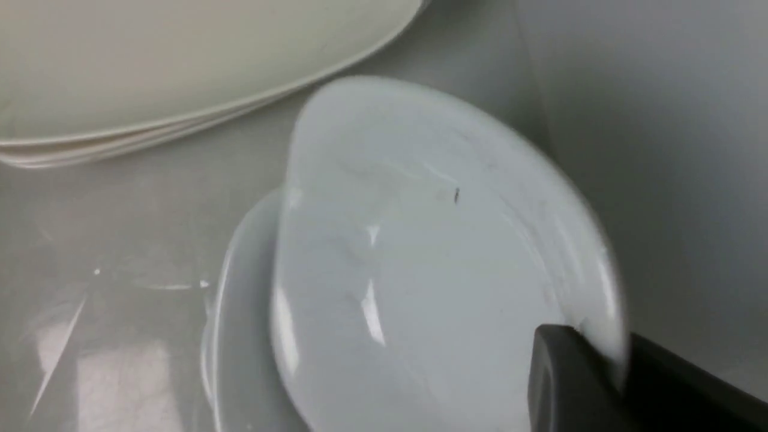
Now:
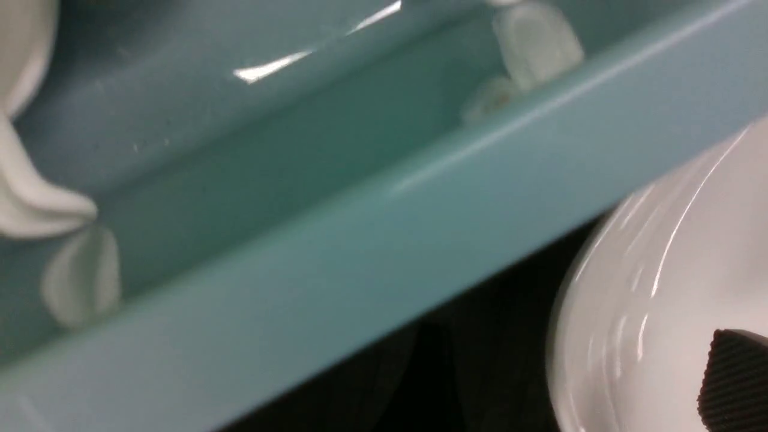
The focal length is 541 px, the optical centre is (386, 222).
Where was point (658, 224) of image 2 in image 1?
out of view
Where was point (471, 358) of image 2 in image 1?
out of view
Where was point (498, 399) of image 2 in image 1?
out of view
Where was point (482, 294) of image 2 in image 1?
out of view
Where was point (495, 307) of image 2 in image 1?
out of view
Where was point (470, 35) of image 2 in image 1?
out of view
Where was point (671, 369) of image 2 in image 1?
out of view
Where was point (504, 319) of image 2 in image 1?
out of view
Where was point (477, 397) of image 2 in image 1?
out of view
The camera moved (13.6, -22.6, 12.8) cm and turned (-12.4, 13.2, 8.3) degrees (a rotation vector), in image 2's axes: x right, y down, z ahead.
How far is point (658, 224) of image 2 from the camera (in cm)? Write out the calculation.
Match in image 1: out of view, so can't triangulate
Depth ~ 14.4 cm
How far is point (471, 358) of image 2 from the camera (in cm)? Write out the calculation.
Match in image 1: out of view, so can't triangulate
Depth ~ 14.1 cm
